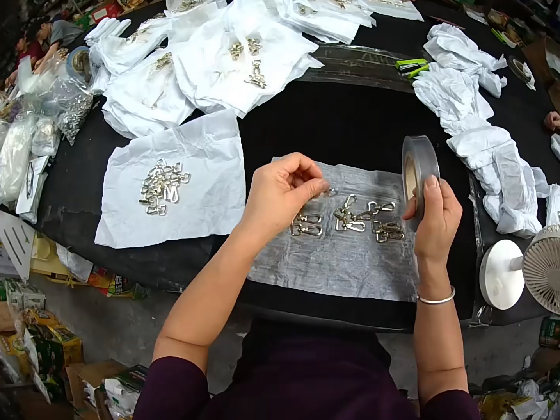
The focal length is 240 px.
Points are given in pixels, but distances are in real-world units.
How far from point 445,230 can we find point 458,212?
34mm

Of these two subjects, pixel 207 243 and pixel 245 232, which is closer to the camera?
pixel 245 232

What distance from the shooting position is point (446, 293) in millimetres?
252

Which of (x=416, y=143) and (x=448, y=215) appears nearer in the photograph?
(x=448, y=215)

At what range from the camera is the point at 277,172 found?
0.924 ft

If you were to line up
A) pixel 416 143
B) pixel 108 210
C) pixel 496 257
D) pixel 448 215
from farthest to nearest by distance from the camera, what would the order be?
pixel 108 210 > pixel 496 257 > pixel 416 143 > pixel 448 215

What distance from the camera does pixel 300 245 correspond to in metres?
0.370

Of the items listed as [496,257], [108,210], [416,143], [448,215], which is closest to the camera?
[448,215]

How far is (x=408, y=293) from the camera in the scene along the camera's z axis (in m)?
0.325

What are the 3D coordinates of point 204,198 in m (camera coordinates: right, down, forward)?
(-0.129, -0.019, 0.397)

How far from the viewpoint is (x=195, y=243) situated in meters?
0.379

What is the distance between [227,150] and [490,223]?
0.540 meters

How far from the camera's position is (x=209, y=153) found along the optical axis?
0.429m

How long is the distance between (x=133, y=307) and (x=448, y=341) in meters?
1.395

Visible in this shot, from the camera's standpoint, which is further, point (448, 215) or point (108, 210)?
point (108, 210)

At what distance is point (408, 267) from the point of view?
1.125 ft

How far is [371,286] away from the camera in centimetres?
34.0

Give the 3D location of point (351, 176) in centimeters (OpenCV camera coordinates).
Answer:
(12.1, -5.7, 38.9)

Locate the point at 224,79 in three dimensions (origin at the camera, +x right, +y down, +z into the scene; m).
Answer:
(-0.125, -0.279, 0.452)

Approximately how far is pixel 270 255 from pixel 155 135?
348mm

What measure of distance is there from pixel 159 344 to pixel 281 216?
9.69 inches

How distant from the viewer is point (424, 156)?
258 millimetres

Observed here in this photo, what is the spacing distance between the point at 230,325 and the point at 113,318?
0.710 metres
